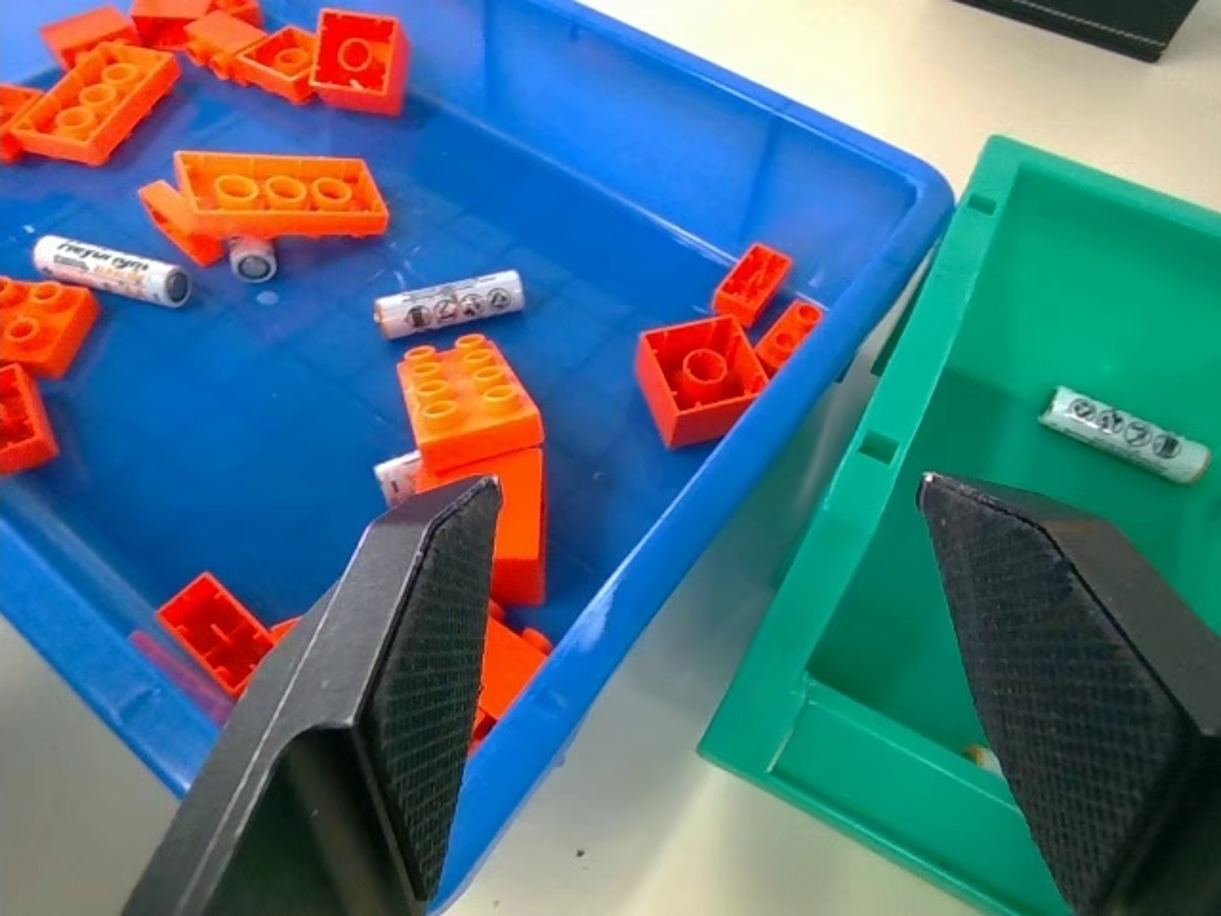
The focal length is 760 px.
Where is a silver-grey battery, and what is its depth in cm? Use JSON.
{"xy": [1075, 415], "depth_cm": 23.7}
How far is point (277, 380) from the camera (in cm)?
23.6
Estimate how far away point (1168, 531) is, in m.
0.231
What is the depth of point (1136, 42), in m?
0.377
